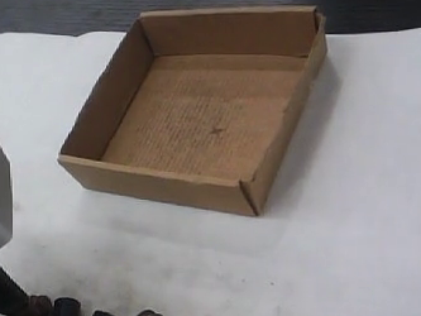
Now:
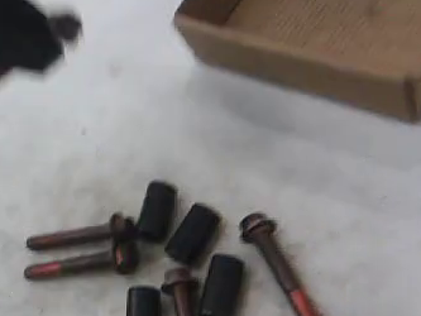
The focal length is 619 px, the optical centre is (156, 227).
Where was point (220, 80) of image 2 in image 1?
[104, 204]
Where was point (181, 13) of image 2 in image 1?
[64, 154]
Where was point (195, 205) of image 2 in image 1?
[95, 314]
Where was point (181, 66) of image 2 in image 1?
[71, 195]
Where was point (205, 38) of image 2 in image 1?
[87, 170]
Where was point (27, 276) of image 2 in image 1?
out of view
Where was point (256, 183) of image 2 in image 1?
[143, 286]
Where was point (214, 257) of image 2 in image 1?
out of view
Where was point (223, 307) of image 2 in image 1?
out of view
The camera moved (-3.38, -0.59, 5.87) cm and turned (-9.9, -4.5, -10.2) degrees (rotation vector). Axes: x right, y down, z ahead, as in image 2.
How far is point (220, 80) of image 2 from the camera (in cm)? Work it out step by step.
Same point in image 1: (104, 204)
Lens distortion: small
With the camera's turn undone = (104, 204) rotated by (9.9, 4.5, 10.2) degrees = (167, 91)
Disparity in x = 167 − 220 = -53 px
Pixels from centre = 167 − 156 = 11 px
Depth = (focal length × move right − pixels from centre × move ahead) ÷ disparity = (619 × (-3.38) − 11 × 5.87) ÷ (-53) = (-2092.22 − 64.57) ÷ (-53) = -2156.79 ÷ (-53) = 40.7 cm
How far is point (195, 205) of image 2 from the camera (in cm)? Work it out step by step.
Same point in image 1: (95, 314)
Lens distortion: small
With the camera's turn undone = (95, 314) rotated by (9.9, 4.5, 10.2) degrees = (139, 199)
Disparity in x = 139 − 195 = -56 px
Pixels from centre = 139 − 156 = -17 px
Depth = (focal length × move right − pixels from centre × move ahead) ÷ disparity = (619 × (-3.38) − (-17) × 5.87) ÷ (-56) = (-2092.22 − (-99.79)) ÷ (-56) = -1992.43 ÷ (-56) = 35.6 cm
